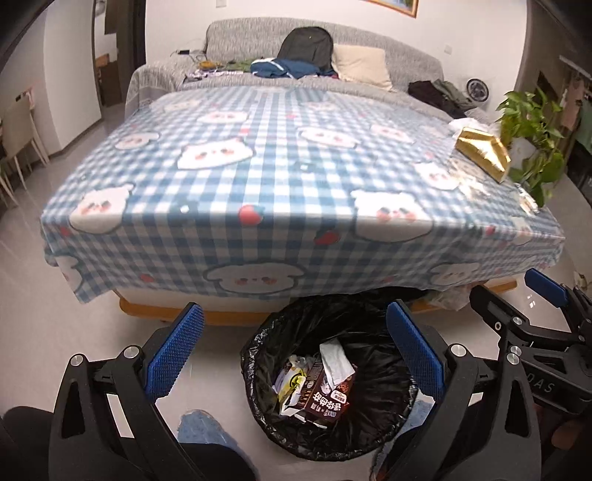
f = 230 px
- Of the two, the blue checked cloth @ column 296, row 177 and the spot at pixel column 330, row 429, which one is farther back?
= spot at pixel column 330, row 429
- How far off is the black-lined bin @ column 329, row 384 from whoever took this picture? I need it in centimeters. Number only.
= 39.5
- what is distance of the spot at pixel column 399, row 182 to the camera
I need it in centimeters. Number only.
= 27.0
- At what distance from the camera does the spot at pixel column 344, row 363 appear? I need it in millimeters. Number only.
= 434
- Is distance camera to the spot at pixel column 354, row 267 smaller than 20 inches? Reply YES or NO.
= YES
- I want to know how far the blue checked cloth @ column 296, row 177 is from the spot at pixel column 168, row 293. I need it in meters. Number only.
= 0.310
